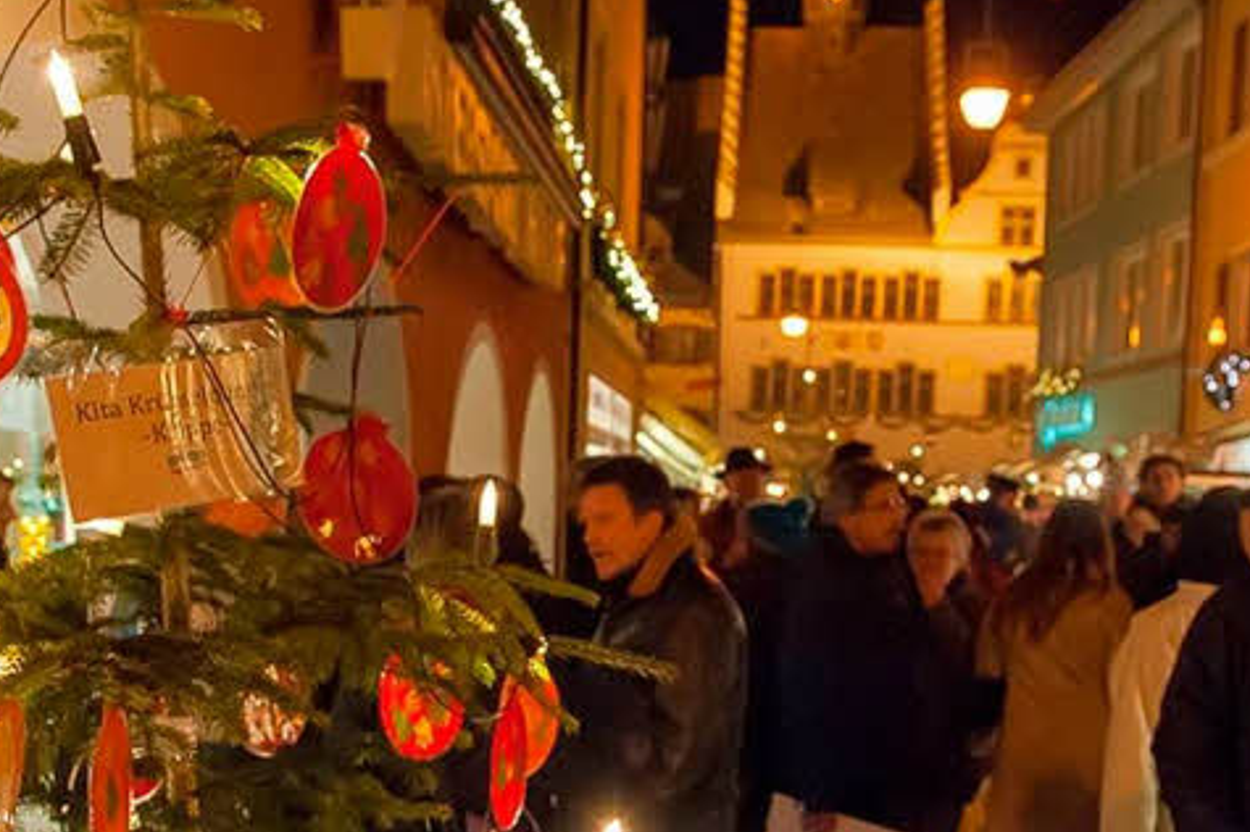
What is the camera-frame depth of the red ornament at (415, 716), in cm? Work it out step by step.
Edges: (376, 681), (459, 737)
True size across the line of sight ≈ 15.5 cm
Size in the image = sqrt((459 - 376)^2 + (737 - 681)^2) = 100 px
Focal length ≈ 1950 px
Depth = focal length * true size / size in the image = 1950 * 15.5 / 100 = 302.2 cm
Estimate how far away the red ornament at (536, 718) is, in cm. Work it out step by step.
Edges: (512, 677), (547, 761)
True size across the line of sight ≈ 15.5 cm
Size in the image = sqrt((547 - 512)^2 + (761 - 677)^2) = 91 px
Depth = focal length * true size / size in the image = 1950 * 15.5 / 91 = 332.1 cm
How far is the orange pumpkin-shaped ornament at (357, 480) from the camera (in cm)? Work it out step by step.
Edges: (360, 415), (360, 563)
True size across the line of sight ≈ 21.7 cm
Size in the image = 563 - 415 = 148 px
Depth = focal length * true size / size in the image = 1950 * 21.7 / 148 = 285.9 cm
